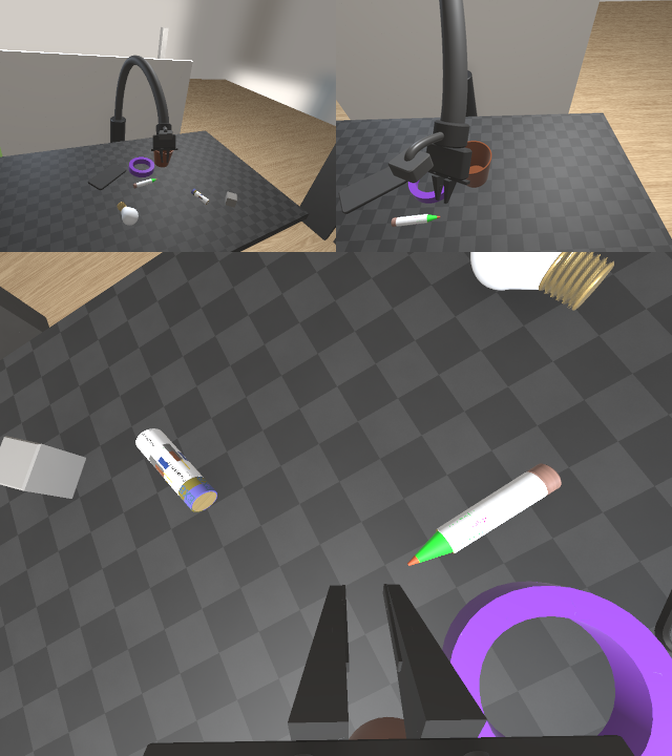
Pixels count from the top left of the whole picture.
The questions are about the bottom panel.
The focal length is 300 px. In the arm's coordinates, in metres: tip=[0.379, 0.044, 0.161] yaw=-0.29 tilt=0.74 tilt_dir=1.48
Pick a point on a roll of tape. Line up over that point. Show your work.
Roll of tape: pixel (615, 637)
Spot straight below the gripper: (375, 572)
Error right in the picture: about 0.118 m
Error up in the picture: about -0.031 m
Picture right, in the arm's axes = (cos(yaw), sin(yaw)) = (cos(-0.29), sin(-0.29)) = (0.958, -0.286)
Picture up, in the arm's axes = (-sin(yaw), cos(yaw)) = (0.286, 0.958)
Move = error right * picture right + error up * picture up = 0.118 * (0.958, -0.286) + (-0.031) * (0.286, 0.958) = (0.104, -0.063) m
New position = tip + move = (0.379, 0.044) + (0.104, -0.063) = (0.483, -0.019) m
Length of the move = sqrt(0.104^2 + (-0.063)^2) = 0.122 m
Lined up already (within 0.02 m)? 0.122 >= 0.02, so no
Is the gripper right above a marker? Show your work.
Marker: pixel (491, 512)
Spot straight below the gripper: (375, 572)
Error right in the picture: about 0.068 m
Error up in the picture: about 0.034 m
Picture right, in the arm's axes = (cos(yaw), sin(yaw)) = (cos(-0.29), sin(-0.29)) = (0.958, -0.286)
Picture up, in the arm's axes = (-sin(yaw), cos(yaw)) = (0.286, 0.958)
Move = error right * picture right + error up * picture up = 0.068 * (0.958, -0.286) + 0.034 * (0.286, 0.958) = (0.075, 0.013) m
New position = tip + move = (0.379, 0.044) + (0.075, 0.013) = (0.454, 0.057) m
Length of the move = sqrt(0.075^2 + 0.013^2) = 0.076 m
Lined up (within 0.02 m)? 0.076 >= 0.02, so no
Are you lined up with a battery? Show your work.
Battery: pixel (176, 470)
Spot straight below the gripper: (375, 572)
Error right in the picture: about -0.134 m
Error up in the picture: about 0.072 m
Picture right, in the arm's axes = (cos(yaw), sin(yaw)) = (cos(-0.29), sin(-0.29)) = (0.958, -0.286)
Picture up, in the arm's axes = (-sin(yaw), cos(yaw)) = (0.286, 0.958)
Move = error right * picture right + error up * picture up = -0.134 * (0.958, -0.286) + 0.072 * (0.286, 0.958) = (-0.108, 0.107) m
New position = tip + move = (0.379, 0.044) + (-0.108, 0.107) = (0.271, 0.151) m
Length of the move = sqrt((-0.108)^2 + 0.107^2) = 0.152 m
Lined up (within 0.02 m)? 0.152 >= 0.02, so no
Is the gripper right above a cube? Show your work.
Cube: pixel (39, 467)
Spot straight below the gripper: (375, 572)
Error right in the picture: about -0.239 m
Error up in the picture: about 0.077 m
Picture right, in the arm's axes = (cos(yaw), sin(yaw)) = (cos(-0.29), sin(-0.29)) = (0.958, -0.286)
Picture up, in the arm's axes = (-sin(yaw), cos(yaw)) = (0.286, 0.958)
Move = error right * picture right + error up * picture up = -0.239 * (0.958, -0.286) + 0.077 * (0.286, 0.958) = (-0.207, 0.142) m
New position = tip + move = (0.379, 0.044) + (-0.207, 0.142) = (0.172, 0.186) m
Length of the move = sqrt((-0.207)^2 + 0.142^2) = 0.251 m
Lined up (within 0.02 m)? 0.251 >= 0.02, so no
